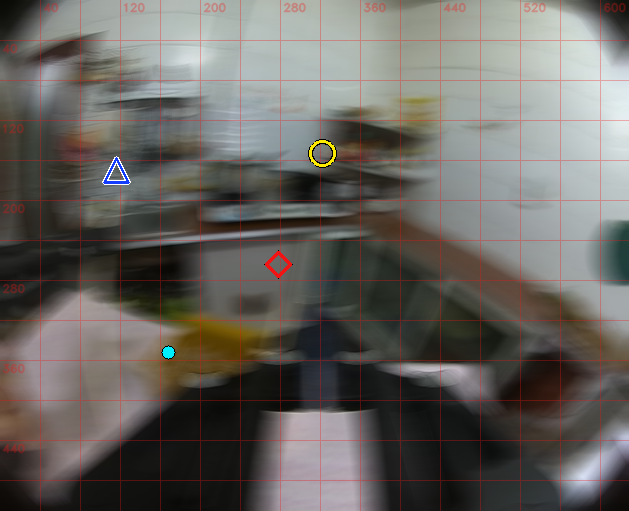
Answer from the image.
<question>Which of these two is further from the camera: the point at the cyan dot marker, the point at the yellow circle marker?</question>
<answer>The point at the yellow circle marker, I'd say.</answer>
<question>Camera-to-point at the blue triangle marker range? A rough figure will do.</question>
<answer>Looks like 751 mm.</answer>
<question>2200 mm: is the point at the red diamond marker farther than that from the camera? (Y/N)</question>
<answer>N</answer>
